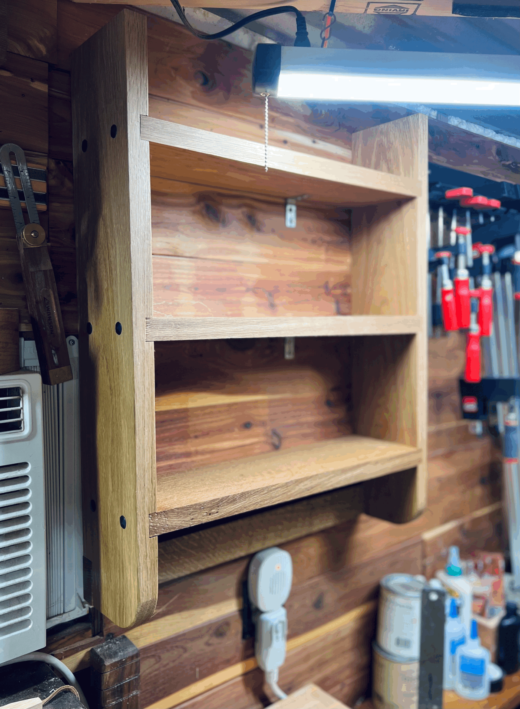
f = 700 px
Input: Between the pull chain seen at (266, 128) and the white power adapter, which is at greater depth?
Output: white power adapter
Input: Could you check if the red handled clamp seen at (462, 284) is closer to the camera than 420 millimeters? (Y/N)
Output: N
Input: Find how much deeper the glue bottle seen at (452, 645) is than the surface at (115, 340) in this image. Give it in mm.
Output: 376
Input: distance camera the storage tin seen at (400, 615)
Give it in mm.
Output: 953
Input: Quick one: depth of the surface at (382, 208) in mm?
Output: 900
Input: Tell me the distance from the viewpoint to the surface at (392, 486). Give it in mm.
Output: 910
